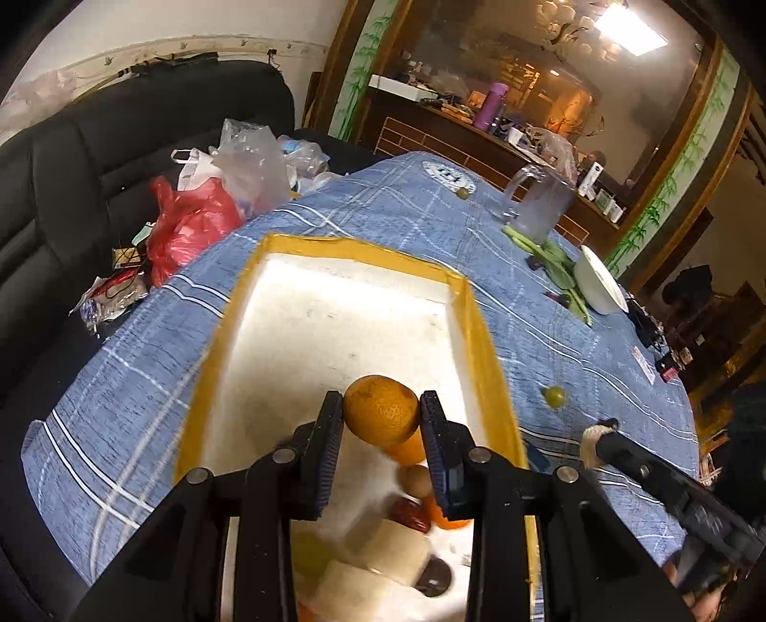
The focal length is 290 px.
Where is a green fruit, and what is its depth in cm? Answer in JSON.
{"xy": [554, 394], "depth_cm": 24.6}
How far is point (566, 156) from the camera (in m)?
0.840
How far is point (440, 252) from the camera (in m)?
0.341
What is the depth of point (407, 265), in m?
0.253
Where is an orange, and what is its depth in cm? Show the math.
Location: (381, 411)
Opposite edges: (381, 375), (381, 447)
Size in the image = 447 − 375 = 72 px
Actual size ≈ 2.9 cm
Depth = focal length × actual size / size in the image = 290 × 2.9 / 72 = 11.7 cm
